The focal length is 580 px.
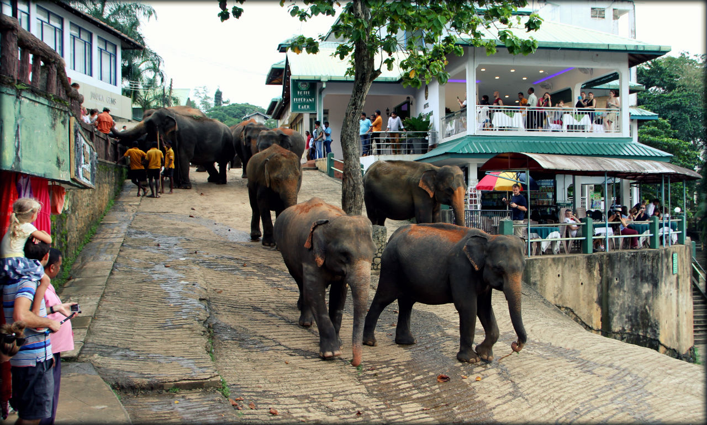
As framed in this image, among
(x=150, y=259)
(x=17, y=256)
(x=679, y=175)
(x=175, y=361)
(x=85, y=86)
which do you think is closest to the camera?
(x=17, y=256)

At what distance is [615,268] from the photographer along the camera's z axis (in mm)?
15039

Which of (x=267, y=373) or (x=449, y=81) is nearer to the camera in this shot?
(x=267, y=373)

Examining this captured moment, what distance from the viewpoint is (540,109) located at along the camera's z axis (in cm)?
2022

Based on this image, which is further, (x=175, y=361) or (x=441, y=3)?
(x=441, y=3)

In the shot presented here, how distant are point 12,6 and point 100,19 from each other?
3059cm

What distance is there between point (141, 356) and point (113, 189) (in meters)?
10.3

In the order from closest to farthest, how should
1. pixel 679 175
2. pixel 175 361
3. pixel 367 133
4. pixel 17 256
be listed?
1. pixel 17 256
2. pixel 175 361
3. pixel 679 175
4. pixel 367 133

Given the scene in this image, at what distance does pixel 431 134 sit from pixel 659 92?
931 inches

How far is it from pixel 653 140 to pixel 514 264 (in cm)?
2900

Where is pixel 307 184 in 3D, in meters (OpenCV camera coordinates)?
(-1.60, -1.00, 20.53)

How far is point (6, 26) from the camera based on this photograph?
5.54m

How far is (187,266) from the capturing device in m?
9.72

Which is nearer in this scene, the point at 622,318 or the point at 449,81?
the point at 622,318

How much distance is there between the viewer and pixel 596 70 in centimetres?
2242

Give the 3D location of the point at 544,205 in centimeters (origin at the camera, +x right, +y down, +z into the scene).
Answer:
(670, -24, 2052)

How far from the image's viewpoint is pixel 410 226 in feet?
26.0

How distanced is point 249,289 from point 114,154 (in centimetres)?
941

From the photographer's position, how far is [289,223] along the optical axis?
7.96 m

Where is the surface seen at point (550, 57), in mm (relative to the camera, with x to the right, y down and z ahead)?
(7089, -5598, 21047)

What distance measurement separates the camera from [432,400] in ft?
20.0

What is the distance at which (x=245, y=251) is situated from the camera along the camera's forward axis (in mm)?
11562

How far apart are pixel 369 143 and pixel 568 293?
35.3 ft
